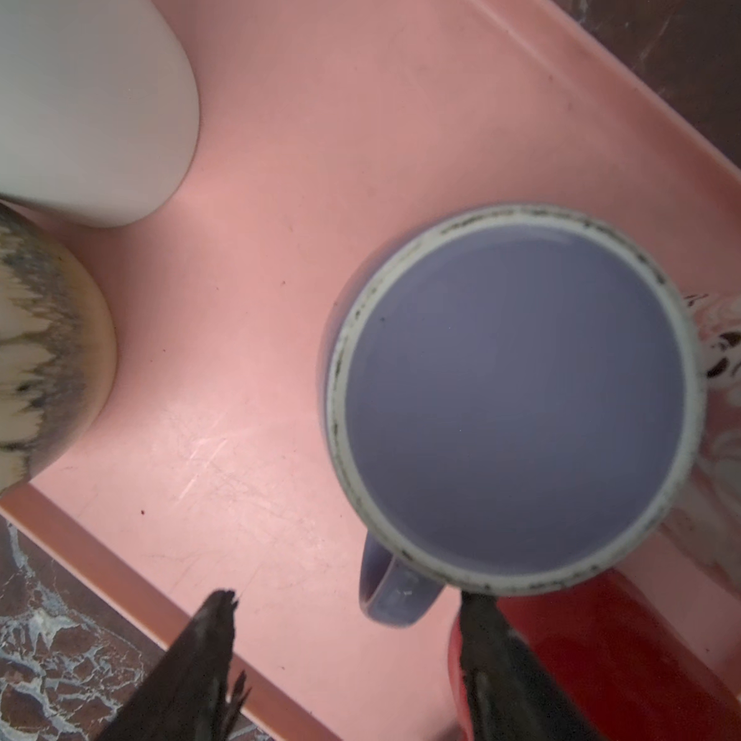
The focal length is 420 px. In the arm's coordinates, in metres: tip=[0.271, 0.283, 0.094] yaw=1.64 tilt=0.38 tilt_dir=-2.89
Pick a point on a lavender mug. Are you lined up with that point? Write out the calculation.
Lavender mug: pixel (512, 389)
Going straight down, the gripper lands at: (360, 482)
Offset right in the image ~ 0.032 m
Offset up in the image ~ 0.048 m
Image right, in the arm's axes = (cos(yaw), sin(yaw)) = (cos(1.64), sin(1.64)) = (-0.069, 0.998)
Image up, in the arm's axes = (-sin(yaw), cos(yaw)) = (-0.998, -0.069)
Move = offset right * image right + offset up * image up = 0.032 * (-0.069, 0.998) + 0.048 * (-0.998, -0.069) = (-0.050, 0.029) m
Target = tip + move = (0.271, 0.283) + (-0.050, 0.029) = (0.221, 0.312) m
Length of the move = sqrt((-0.050)**2 + 0.029**2) = 0.058 m
Lined up (within 0.02 m)? 0.058 >= 0.02, so no
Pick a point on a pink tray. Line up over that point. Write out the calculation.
Pink tray: pixel (392, 109)
Going straight down, the gripper lands at: (360, 482)
Offset right in the image ~ 0.010 m
Offset up in the image ~ 0.137 m
Image right, in the arm's axes = (cos(yaw), sin(yaw)) = (cos(1.64), sin(1.64)) = (-0.069, 0.998)
Image up, in the arm's axes = (-sin(yaw), cos(yaw)) = (-0.998, -0.069)
Move = offset right * image right + offset up * image up = 0.010 * (-0.069, 0.998) + 0.137 * (-0.998, -0.069) = (-0.137, 0.001) m
Target = tip + move = (0.271, 0.283) + (-0.137, 0.001) = (0.134, 0.284) m
Length of the move = sqrt((-0.137)**2 + 0.001**2) = 0.137 m
Lined up before moving (within 0.02 m)? 0.137 >= 0.02, so no
